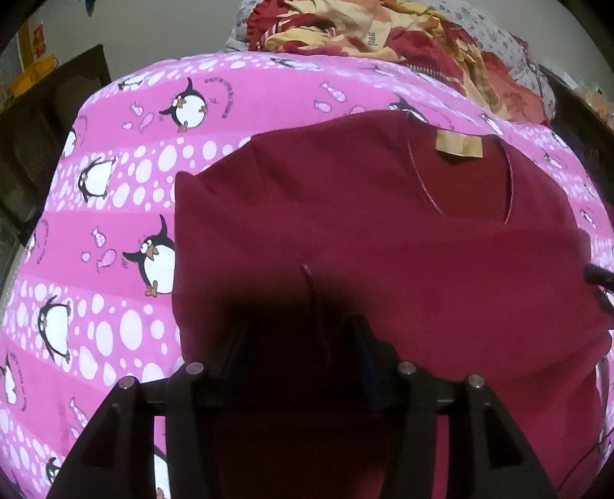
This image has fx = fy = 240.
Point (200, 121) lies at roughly 17 centimeters from the camera.
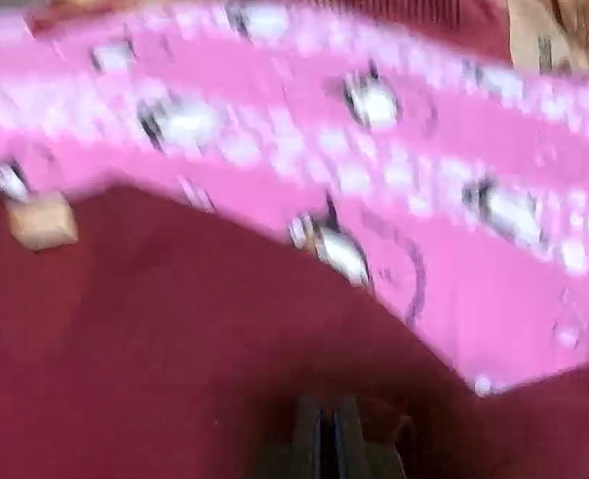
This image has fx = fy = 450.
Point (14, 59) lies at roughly 31 centimeters from the camera.
